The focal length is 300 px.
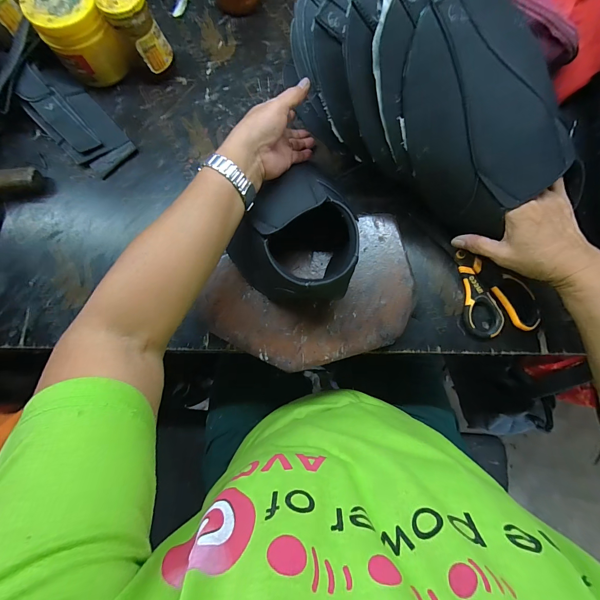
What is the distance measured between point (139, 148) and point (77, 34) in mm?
143

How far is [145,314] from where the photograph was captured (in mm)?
248

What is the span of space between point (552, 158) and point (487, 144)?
7.2 cm

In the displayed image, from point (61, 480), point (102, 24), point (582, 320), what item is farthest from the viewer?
point (102, 24)

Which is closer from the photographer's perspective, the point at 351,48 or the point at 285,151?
the point at 351,48

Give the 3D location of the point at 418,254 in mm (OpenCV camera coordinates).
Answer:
(158, -62, 401)

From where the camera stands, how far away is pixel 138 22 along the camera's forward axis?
0.377 metres

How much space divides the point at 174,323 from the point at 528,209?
376 millimetres

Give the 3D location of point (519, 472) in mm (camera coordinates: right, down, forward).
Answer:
(726, 568, 1025)

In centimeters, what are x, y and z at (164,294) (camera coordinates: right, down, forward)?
(-11.5, -0.6, 25.8)

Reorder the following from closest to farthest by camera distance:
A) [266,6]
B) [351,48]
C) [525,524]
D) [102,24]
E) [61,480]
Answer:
[61,480] < [525,524] < [351,48] < [102,24] < [266,6]

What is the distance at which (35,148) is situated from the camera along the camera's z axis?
1.416 ft

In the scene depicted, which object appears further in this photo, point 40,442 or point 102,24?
point 102,24

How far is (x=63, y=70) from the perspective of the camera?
422 millimetres

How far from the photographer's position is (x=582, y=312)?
0.982 feet

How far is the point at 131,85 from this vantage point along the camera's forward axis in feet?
1.475

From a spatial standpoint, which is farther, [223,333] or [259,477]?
[223,333]

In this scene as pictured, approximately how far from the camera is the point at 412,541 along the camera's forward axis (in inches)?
7.87

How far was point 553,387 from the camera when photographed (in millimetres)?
656

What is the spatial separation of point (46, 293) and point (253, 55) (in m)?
0.462

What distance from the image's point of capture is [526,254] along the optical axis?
317 mm

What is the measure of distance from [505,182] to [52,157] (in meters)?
0.589

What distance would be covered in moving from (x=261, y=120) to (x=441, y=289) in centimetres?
29.5
